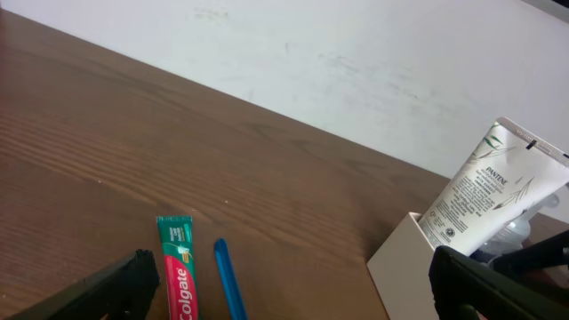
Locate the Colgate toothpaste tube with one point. (179, 276)
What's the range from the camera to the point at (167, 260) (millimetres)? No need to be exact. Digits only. 247
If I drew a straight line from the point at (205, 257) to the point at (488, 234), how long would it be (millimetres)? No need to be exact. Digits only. 263
